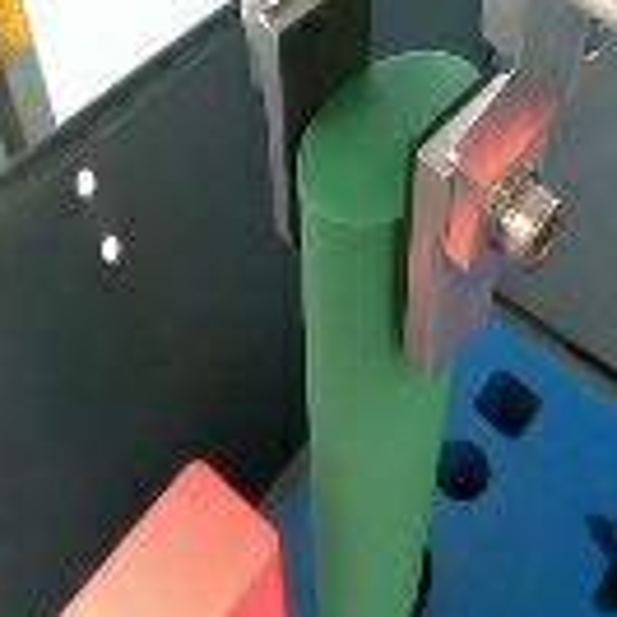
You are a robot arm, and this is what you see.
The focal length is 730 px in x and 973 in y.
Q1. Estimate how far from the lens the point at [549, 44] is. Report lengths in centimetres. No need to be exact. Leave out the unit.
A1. 10

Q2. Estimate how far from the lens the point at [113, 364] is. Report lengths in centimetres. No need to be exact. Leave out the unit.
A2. 27

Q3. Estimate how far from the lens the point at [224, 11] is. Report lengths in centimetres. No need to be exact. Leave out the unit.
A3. 27

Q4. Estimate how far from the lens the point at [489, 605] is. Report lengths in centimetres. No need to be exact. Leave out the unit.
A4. 24

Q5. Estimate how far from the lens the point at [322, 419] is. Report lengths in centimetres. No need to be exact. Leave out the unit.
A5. 16

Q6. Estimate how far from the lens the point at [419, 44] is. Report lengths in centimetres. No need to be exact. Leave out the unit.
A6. 35

